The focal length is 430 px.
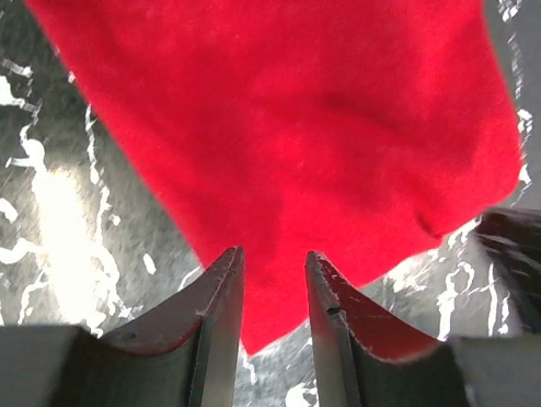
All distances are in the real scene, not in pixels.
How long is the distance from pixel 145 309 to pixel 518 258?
174 mm

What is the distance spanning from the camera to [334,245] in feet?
0.721

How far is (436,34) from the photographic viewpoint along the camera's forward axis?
206 mm

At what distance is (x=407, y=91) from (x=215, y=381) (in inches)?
6.87

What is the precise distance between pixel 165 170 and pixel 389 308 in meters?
0.153

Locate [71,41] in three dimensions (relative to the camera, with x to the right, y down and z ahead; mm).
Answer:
(-84, -68, 182)

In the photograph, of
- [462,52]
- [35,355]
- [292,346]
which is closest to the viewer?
[35,355]

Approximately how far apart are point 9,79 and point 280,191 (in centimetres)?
13.0

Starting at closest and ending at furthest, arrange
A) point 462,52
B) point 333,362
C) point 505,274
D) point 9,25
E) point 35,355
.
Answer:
point 35,355, point 333,362, point 505,274, point 9,25, point 462,52

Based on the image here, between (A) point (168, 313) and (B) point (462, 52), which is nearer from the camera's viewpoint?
(A) point (168, 313)

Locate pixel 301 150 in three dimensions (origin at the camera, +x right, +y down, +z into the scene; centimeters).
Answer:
(1.5, -2.5, 20.7)

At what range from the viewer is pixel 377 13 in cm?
19.7

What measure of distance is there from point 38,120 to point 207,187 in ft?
0.264

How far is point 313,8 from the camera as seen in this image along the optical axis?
19.3 cm

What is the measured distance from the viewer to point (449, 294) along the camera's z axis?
26.1cm

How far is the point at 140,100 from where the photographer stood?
19.0cm

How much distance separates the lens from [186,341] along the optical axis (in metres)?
0.071

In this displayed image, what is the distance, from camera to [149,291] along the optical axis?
22.0 cm

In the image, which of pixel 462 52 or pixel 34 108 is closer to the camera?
pixel 34 108

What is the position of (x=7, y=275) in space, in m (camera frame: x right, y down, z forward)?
(-0.125, 0.034, 0.203)

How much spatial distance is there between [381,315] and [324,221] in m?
0.126

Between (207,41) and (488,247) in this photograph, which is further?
(207,41)

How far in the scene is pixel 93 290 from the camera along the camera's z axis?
0.213 m
